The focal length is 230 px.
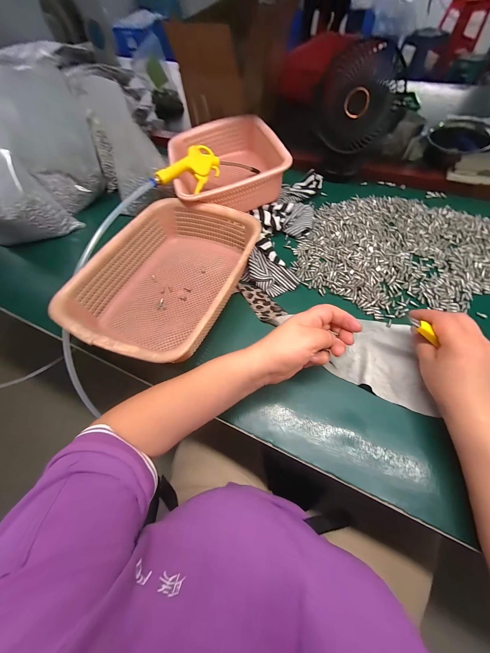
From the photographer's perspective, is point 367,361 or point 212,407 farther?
point 367,361

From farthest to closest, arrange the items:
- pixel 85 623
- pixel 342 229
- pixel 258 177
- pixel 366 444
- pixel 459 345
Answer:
pixel 342 229
pixel 258 177
pixel 366 444
pixel 459 345
pixel 85 623

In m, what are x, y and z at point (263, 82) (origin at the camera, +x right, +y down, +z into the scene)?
(0.050, -0.637, 0.610)

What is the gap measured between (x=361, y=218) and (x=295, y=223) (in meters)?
0.132

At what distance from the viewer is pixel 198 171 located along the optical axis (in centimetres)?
45.7

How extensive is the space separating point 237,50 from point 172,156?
24.6 centimetres

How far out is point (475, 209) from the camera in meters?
0.473

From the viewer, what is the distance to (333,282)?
15.73 inches

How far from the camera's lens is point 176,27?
0.481 m

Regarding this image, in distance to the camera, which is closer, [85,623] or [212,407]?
[85,623]

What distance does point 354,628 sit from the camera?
0.183 m

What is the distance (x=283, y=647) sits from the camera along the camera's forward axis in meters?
0.152

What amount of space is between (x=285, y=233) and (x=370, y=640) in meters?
0.513

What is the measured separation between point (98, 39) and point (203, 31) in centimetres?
56.4

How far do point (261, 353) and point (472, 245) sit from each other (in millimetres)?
466

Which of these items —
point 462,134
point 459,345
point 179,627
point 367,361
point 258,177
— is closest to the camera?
point 179,627

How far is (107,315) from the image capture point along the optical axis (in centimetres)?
38.3

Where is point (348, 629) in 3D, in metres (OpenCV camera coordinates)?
(0.080, 0.235, 0.181)

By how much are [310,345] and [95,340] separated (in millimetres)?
245

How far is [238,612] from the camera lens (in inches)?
6.43

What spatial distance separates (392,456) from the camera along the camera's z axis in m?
0.274

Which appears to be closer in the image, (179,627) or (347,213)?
(179,627)

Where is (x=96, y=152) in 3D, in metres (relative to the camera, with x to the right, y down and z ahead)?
(-0.337, -0.395, 0.529)
